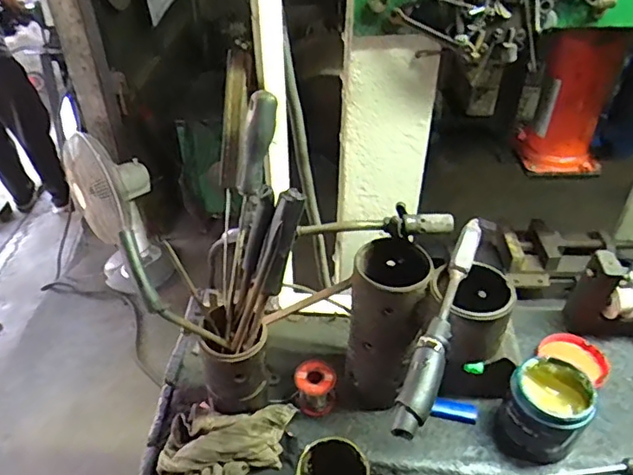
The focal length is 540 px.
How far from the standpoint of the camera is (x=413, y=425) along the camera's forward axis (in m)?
0.47

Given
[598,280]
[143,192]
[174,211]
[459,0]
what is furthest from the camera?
[174,211]

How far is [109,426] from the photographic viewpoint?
1.74 meters

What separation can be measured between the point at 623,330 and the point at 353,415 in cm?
43.1

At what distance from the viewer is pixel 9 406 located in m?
1.78

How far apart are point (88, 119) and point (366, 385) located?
1867 millimetres

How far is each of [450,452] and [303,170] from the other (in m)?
0.41

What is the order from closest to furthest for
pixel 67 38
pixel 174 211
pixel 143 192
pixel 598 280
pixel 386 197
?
pixel 598 280 < pixel 386 197 < pixel 67 38 < pixel 143 192 < pixel 174 211

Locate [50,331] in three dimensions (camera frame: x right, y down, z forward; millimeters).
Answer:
(-1045, 370, 2056)

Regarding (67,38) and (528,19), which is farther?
(67,38)

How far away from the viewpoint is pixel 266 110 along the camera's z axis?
55.0 cm

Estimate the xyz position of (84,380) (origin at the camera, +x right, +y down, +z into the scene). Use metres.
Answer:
(-0.816, 0.504, 1.845)

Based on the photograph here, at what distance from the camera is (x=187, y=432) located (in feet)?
2.25

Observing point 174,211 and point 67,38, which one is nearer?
point 67,38

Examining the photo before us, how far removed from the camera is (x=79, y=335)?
2.04 m

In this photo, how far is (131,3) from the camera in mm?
2168

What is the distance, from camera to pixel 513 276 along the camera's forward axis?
1177mm

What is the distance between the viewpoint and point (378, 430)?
2.367 feet

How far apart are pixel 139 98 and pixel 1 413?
4.383 feet

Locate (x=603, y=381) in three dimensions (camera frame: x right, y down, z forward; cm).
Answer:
(39.5, 19.9, 77.4)

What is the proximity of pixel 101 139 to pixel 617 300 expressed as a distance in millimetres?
1959

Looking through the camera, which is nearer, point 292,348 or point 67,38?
point 292,348

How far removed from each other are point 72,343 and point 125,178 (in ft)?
2.19
